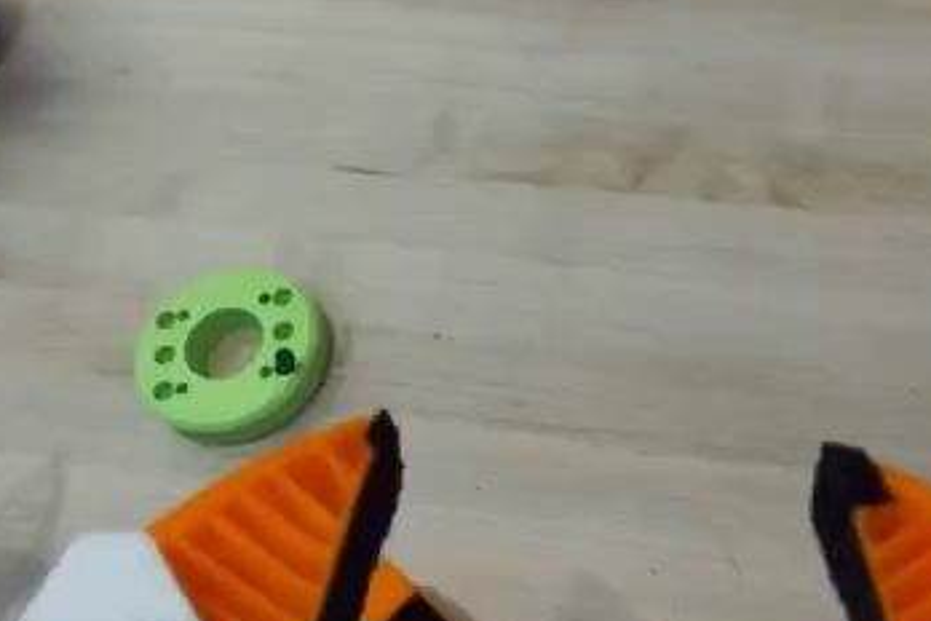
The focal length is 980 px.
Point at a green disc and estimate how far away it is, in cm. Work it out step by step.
Location: (242, 317)
Edges: (166, 420), (298, 288)
Span in pixels = √((298 - 166)² + (420 - 288)²) = 187 px
Real span ≈ 8.5 cm
Distance from the camera = focal length × real span / span in pixels = 980 × 8.5 / 187 = 44.5 cm
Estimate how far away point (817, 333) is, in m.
0.450
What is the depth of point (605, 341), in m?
0.460
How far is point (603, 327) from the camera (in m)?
0.463
